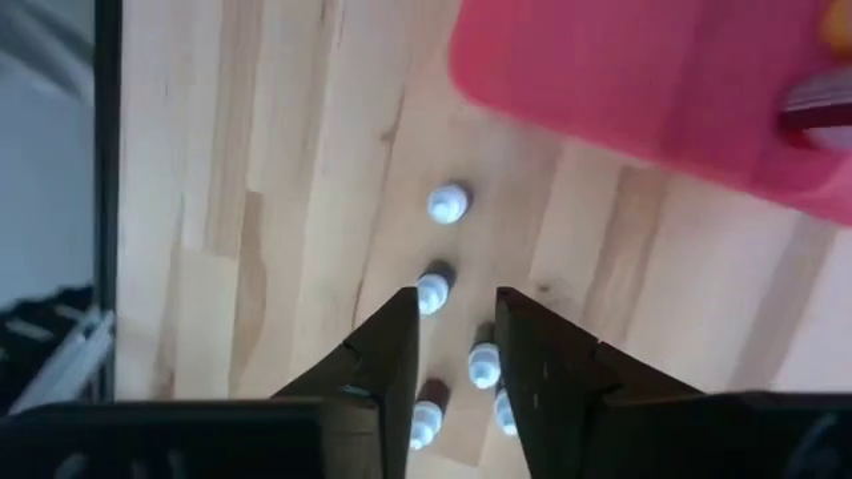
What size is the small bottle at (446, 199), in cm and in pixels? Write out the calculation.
Physical size ≈ 1.9 cm
Edges: (443, 185), (453, 223)
Apparent size = sqrt((453 - 443)^2 + (223 - 185)^2) = 39 px
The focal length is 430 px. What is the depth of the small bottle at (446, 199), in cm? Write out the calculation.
Distance from the camera = focal length * physical size / apparent size = 430 * 1.9 / 39 = 20.9 cm
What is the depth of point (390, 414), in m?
0.062
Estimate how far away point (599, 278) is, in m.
0.228
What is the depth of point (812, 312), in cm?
20.7
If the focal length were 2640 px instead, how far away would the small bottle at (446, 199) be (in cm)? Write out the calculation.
Distance from the camera = focal length * physical size / apparent size = 2640 * 1.9 / 39 = 128.6 cm
